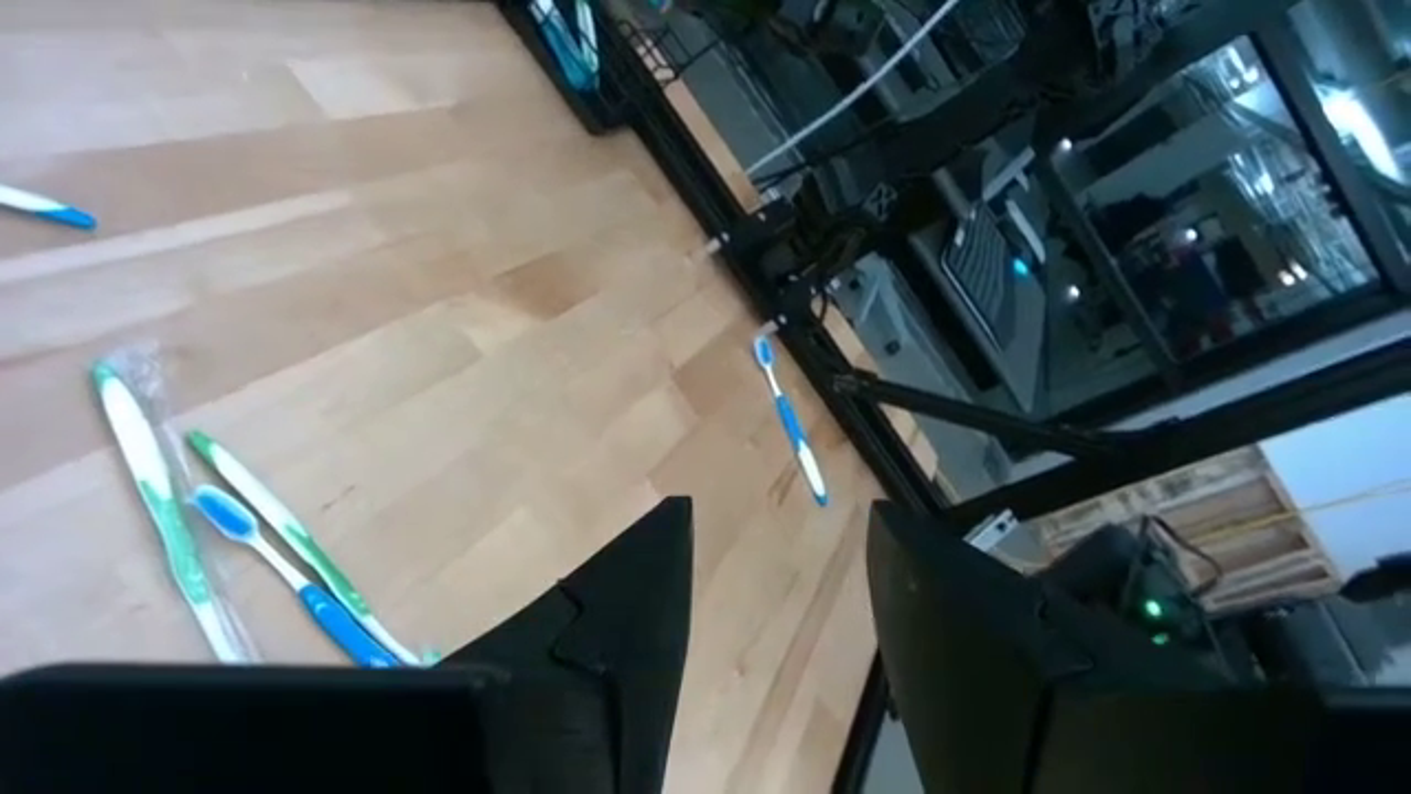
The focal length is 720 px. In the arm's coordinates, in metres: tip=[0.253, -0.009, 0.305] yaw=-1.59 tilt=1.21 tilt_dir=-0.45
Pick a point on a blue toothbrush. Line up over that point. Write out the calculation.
Blue toothbrush: pixel (228, 514)
Where the gripper would land: (146, 787)
Gap right in the picture: about -0.017 m (measured in the arm's xy plane; from this camera angle, the point appears right of the landing spot)
Gap up in the picture: about 0.110 m
Picture right, in the arm's axes = (cos(yaw), sin(yaw)) = (cos(-1.59), sin(-1.59)) = (-0.019, -1.000)
Picture up, in the arm's axes = (-sin(yaw), cos(yaw)) = (1.000, -0.019)
Move = gap right * picture right + gap up * picture up = -0.017 * (-0.019, -1.000) + 0.110 * (1.000, -0.019) = (0.110, 0.015) m
New position = tip + move = (0.253, -0.009) + (0.110, 0.015) = (0.363, 0.006) m
Length of the move = sqrt(0.110^2 + 0.015^2) = 0.111 m
Already lined up (within 0.02 m)? 0.111 >= 0.02, so no
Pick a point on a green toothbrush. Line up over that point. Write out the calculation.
Green toothbrush: pixel (208, 448)
Where the gripper would land: (146, 787)
Gap right in the picture: about -0.037 m (measured in the arm's xy plane; from this camera angle, the point appears right of the landing spot)
Gap up in the picture: about 0.141 m
Picture right, in the arm's axes = (cos(yaw), sin(yaw)) = (cos(-1.59), sin(-1.59)) = (-0.019, -1.000)
Picture up, in the arm's axes = (-sin(yaw), cos(yaw)) = (1.000, -0.019)
Move = gap right * picture right + gap up * picture up = -0.037 * (-0.019, -1.000) + 0.141 * (1.000, -0.019) = (0.142, 0.034) m
New position = tip + move = (0.253, -0.009) + (0.142, 0.034) = (0.395, 0.025) m
Length of the move = sqrt(0.142^2 + 0.034^2) = 0.146 m
Already lined up (within 0.02 m)? 0.146 >= 0.02, so no
